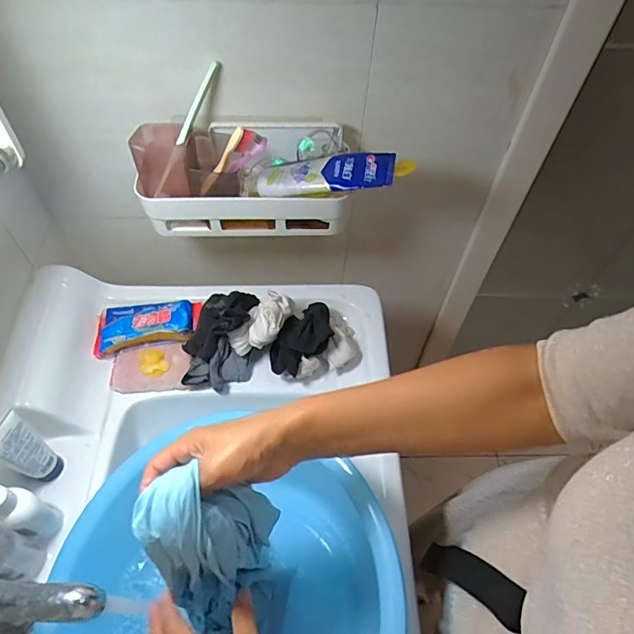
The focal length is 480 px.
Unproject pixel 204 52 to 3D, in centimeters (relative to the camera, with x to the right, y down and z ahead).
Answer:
(-12.4, -29.1, 53.1)

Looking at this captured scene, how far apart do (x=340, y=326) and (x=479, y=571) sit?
370 mm

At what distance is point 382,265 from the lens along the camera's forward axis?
2.728 ft

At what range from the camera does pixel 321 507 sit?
580mm

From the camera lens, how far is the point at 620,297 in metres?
1.197

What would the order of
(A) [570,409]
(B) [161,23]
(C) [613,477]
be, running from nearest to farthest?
(C) [613,477] → (A) [570,409] → (B) [161,23]

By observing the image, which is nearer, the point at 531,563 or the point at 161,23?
the point at 531,563

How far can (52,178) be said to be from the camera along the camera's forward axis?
66.0 centimetres

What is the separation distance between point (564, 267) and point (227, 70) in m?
0.889

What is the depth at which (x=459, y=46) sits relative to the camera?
533 millimetres

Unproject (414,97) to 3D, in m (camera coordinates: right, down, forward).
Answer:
(0.120, -0.268, 0.590)

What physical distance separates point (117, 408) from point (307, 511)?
28.3 cm

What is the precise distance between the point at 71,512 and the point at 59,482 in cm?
4.1

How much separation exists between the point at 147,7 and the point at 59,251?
1.336 ft

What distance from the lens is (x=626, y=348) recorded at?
29.2 centimetres

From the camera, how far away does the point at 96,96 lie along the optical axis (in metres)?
0.575

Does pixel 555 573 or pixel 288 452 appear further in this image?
pixel 288 452

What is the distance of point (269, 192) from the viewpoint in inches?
22.57

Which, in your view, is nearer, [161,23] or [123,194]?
[161,23]

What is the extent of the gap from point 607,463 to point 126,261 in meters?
0.736

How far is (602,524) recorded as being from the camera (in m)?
0.234

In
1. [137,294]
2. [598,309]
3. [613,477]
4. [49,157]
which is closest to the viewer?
[613,477]

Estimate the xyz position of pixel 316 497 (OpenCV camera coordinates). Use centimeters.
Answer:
(0.0, 21.9, 58.5)
